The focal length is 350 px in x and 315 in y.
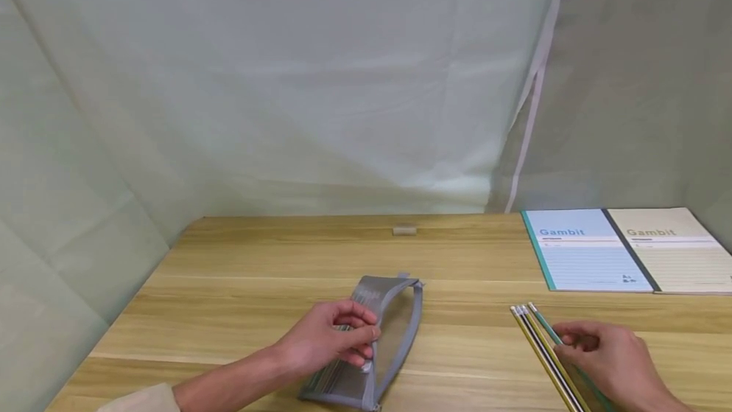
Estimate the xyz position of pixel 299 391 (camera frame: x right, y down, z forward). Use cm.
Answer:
(-8.7, 26.8, 44.1)

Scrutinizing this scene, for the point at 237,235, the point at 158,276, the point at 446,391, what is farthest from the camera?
the point at 237,235

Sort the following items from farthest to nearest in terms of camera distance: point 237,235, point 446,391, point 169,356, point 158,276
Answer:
point 237,235
point 158,276
point 169,356
point 446,391

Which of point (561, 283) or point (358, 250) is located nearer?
point (561, 283)

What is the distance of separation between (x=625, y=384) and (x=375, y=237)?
434 mm

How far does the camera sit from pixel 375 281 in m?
0.572

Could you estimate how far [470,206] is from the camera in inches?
27.39

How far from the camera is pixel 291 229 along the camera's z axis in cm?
72.4

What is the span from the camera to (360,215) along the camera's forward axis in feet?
2.397

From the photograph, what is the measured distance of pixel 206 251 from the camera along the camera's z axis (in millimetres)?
684

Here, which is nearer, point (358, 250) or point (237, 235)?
point (358, 250)

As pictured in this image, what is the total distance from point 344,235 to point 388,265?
12.9cm

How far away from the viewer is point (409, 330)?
494 millimetres

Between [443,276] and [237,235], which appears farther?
[237,235]

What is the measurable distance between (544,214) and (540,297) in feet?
0.699

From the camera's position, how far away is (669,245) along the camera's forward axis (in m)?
0.584

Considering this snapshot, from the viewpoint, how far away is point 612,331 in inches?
15.83

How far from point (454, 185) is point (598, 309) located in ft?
1.038

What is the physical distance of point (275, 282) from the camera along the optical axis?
1.986 ft

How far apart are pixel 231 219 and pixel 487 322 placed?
563mm

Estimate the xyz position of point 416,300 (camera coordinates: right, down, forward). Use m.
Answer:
(0.077, 0.159, 0.521)

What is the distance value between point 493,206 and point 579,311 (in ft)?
0.868

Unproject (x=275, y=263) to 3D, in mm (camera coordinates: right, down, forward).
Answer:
(-170, 119, 641)
